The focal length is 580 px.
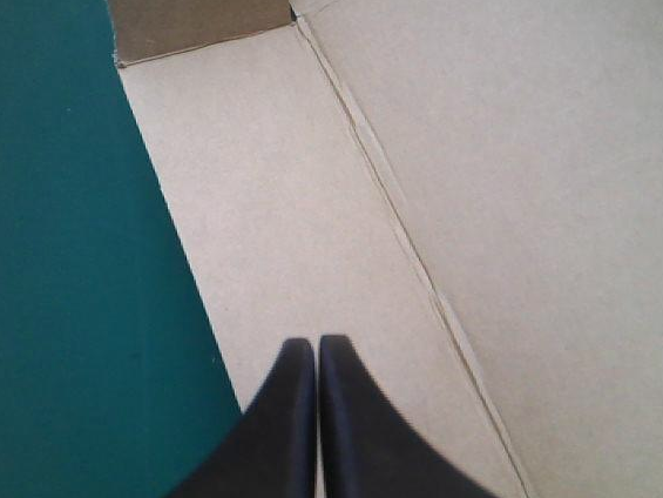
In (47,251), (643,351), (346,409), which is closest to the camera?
(346,409)

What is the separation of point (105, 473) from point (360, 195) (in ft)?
0.659

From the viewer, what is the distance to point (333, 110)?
295mm

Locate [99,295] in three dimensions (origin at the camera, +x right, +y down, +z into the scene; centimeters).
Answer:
(-13.1, 2.6, 32.6)

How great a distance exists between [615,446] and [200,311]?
0.653ft

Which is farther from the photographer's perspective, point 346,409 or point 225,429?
point 225,429

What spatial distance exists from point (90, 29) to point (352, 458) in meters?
0.351

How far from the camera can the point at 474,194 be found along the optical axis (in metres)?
0.270

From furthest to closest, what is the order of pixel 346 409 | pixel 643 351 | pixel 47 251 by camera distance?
pixel 47 251 → pixel 643 351 → pixel 346 409

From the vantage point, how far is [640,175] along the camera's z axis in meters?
0.251

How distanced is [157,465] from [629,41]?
0.302 metres

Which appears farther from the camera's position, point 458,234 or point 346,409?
point 458,234

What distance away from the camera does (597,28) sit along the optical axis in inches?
10.29

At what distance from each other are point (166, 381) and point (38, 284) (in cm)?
10.4

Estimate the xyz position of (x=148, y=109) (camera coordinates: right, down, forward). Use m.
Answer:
(-0.087, -0.066, 0.272)

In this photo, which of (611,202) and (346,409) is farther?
(611,202)

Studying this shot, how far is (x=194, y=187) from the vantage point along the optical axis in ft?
0.870

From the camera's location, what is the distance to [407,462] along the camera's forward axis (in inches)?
2.92

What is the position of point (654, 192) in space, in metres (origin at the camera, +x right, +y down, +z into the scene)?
(0.134, -0.024, 0.248)

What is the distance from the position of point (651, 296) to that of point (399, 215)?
4.30 inches

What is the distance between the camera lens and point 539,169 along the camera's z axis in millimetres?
263

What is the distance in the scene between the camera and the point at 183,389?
0.304 meters

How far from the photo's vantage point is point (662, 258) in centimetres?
24.5
